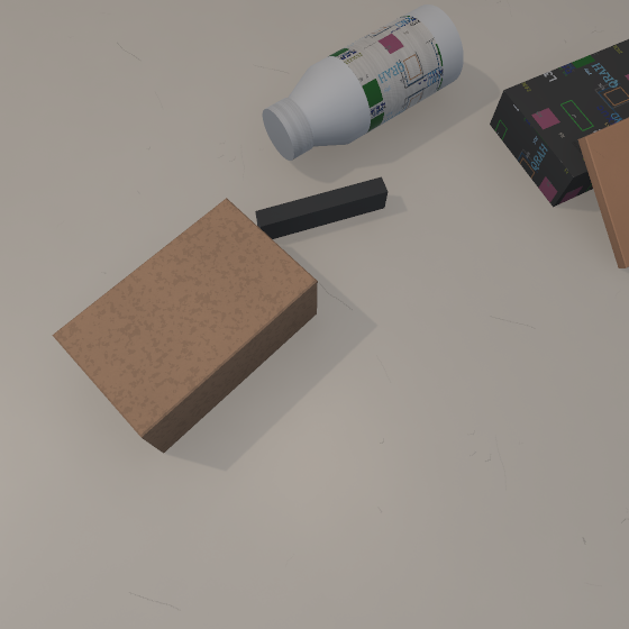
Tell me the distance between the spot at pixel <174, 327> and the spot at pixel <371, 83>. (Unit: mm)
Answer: 164 mm
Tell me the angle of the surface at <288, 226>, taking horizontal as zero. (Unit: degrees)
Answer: 90 deg
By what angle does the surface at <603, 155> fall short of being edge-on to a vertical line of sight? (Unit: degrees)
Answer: 59 deg
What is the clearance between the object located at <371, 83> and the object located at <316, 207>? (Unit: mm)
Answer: 24 mm
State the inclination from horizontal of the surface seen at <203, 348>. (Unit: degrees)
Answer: 0 deg
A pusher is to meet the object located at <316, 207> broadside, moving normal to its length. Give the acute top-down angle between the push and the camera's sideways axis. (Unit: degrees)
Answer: 71 deg
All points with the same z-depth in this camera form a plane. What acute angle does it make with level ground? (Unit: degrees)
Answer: 23 deg
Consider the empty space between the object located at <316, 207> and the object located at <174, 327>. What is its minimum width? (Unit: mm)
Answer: 9 mm
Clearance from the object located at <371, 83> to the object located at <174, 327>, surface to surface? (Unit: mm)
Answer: 50 mm
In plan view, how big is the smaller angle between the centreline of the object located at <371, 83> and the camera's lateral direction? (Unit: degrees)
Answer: 36 deg
